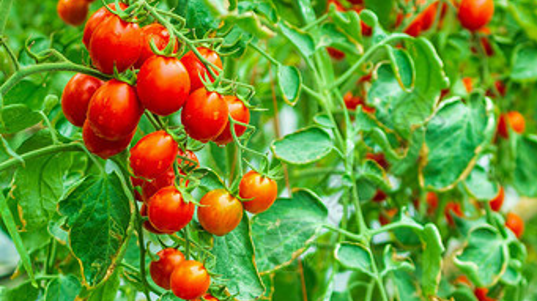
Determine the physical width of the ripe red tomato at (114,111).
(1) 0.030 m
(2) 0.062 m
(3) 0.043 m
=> 1
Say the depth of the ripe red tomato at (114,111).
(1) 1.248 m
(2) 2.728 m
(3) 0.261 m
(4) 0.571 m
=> 4
